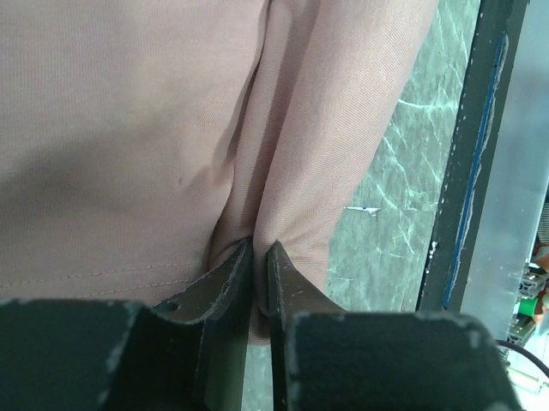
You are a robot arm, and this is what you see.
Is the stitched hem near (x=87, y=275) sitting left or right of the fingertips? left
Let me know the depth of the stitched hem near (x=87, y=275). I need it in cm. 11.3
